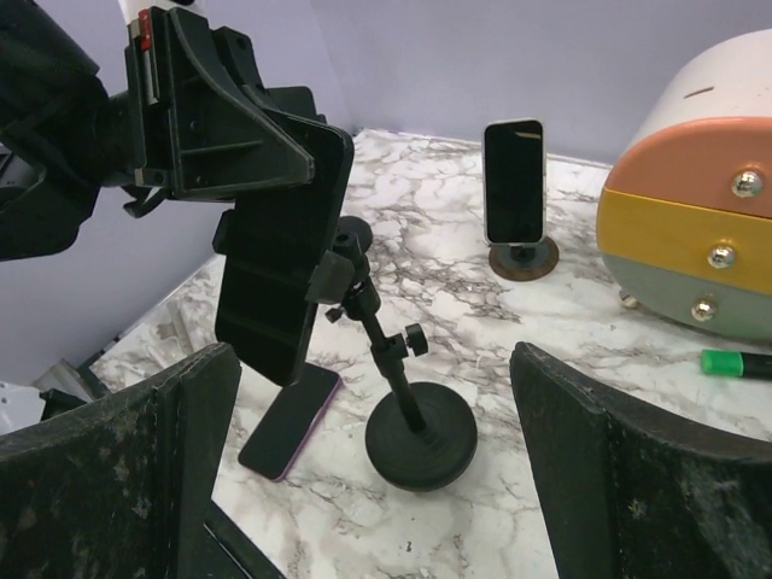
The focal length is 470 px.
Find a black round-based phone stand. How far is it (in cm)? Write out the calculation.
Position in the image: (422, 461)
Edge pixels: (370, 460), (473, 416)
Span in the image = sqrt((473 - 370)**2 + (460 - 416)**2) = 112 px
True span ~ 11.1 cm
Distance = focal length * true span / span in the image = 470 * 11.1 / 112 = 46.6 cm
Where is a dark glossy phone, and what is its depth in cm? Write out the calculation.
Position in the image: (513, 144)
Edge pixels: (513, 121), (513, 244)
Span in the image = 244 - 121 = 123 px
True span ~ 14.7 cm
Distance = focal length * true span / span in the image = 470 * 14.7 / 123 = 56.2 cm
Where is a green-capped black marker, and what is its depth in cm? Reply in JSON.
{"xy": [738, 364], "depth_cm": 46.4}
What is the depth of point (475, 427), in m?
0.470
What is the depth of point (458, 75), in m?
0.812
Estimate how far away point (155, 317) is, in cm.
78.5
